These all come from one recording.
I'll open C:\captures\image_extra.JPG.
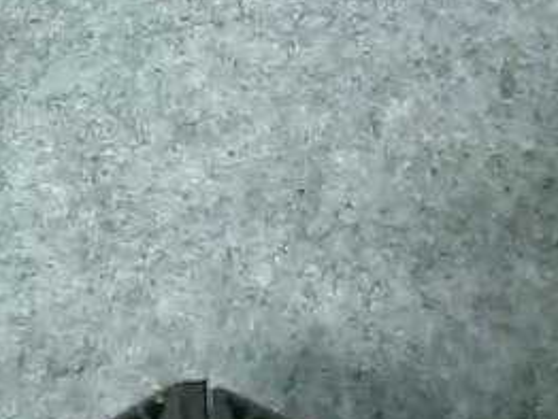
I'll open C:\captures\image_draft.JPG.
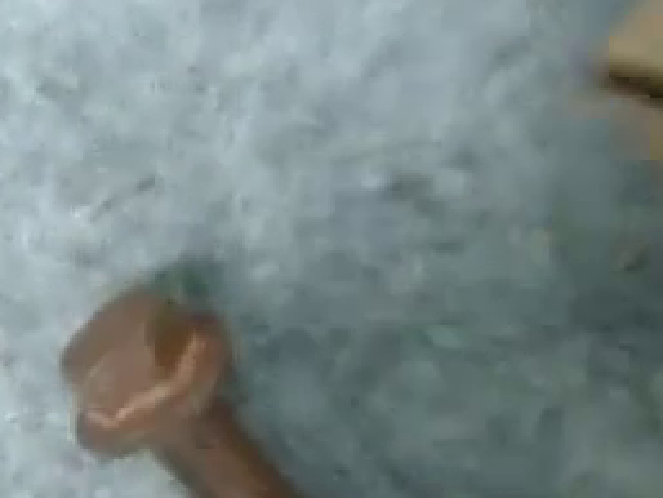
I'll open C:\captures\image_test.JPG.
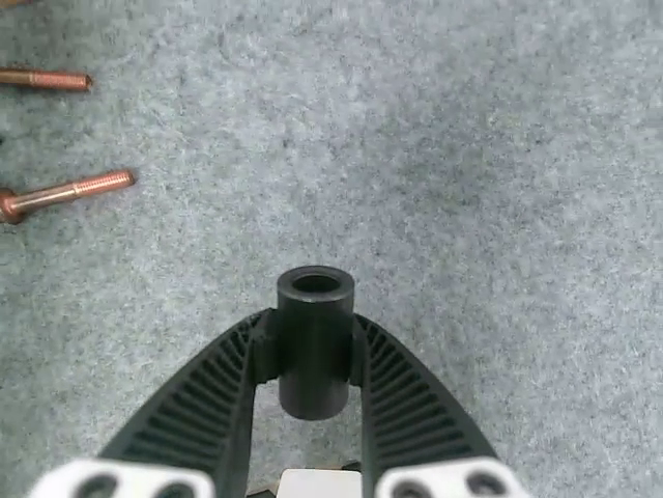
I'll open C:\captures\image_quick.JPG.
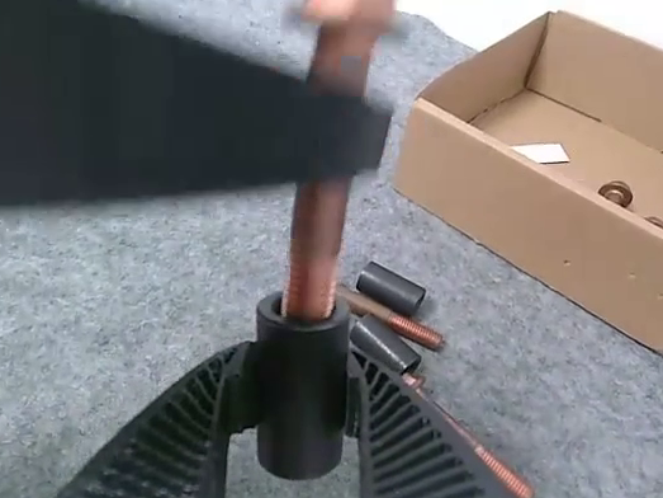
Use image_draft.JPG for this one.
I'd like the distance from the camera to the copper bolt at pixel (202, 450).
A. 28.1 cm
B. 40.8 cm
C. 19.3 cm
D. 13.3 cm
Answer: D
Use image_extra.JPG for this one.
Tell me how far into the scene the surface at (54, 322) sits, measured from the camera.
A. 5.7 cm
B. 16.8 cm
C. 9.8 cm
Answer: B
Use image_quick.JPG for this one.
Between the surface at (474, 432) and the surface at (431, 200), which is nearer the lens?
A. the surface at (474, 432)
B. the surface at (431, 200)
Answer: A
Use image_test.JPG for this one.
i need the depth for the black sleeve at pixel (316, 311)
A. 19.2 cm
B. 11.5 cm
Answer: B
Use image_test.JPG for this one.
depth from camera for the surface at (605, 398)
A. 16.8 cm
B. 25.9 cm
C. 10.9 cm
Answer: B
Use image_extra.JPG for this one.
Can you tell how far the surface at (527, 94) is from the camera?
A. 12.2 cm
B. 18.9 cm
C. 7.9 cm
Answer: B
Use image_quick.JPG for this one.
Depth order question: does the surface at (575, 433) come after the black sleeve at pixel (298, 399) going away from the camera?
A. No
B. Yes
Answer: B
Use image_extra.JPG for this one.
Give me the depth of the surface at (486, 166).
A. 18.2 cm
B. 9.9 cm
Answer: A
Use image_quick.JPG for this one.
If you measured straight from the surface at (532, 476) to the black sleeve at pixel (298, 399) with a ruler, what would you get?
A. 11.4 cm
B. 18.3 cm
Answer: B
